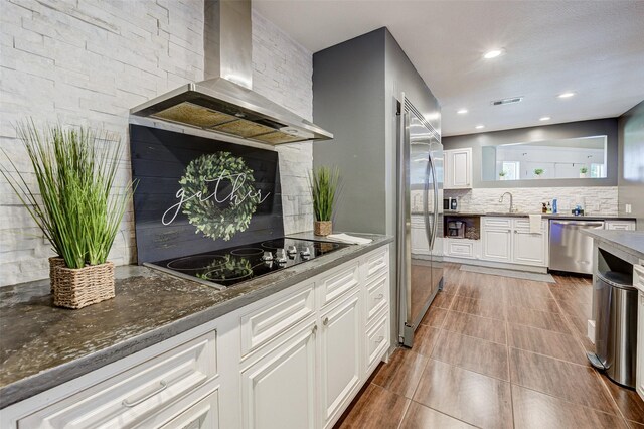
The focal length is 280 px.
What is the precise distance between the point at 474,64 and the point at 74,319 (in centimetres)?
345

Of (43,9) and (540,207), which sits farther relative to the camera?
(540,207)

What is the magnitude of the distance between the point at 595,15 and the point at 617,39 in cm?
55

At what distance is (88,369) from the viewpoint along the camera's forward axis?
0.55 meters

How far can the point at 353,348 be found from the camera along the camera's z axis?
160 centimetres

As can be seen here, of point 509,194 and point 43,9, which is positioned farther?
point 509,194

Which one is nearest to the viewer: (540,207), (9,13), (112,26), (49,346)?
(49,346)

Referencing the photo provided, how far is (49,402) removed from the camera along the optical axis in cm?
52

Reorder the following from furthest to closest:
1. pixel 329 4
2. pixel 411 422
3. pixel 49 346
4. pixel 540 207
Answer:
pixel 540 207 → pixel 329 4 → pixel 411 422 → pixel 49 346

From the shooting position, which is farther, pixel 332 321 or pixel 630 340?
pixel 630 340

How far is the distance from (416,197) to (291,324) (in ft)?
5.43

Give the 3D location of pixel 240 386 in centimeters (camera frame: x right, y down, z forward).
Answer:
(-26, 55, 90)

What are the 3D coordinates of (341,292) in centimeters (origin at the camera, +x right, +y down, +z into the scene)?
(10, 41, 147)

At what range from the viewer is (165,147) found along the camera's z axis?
1412 millimetres

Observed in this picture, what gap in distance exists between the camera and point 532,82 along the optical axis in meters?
3.19

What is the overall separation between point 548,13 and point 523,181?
3.98 m

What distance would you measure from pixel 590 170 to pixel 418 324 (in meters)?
4.84

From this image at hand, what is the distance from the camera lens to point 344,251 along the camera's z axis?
1.55 m

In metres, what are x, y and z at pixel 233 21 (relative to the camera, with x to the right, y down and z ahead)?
(-0.51, -1.11, 1.61)

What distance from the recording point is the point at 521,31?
7.30ft

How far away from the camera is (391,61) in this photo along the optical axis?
2.24m

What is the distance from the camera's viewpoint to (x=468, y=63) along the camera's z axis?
9.05ft

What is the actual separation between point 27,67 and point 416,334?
2.93m
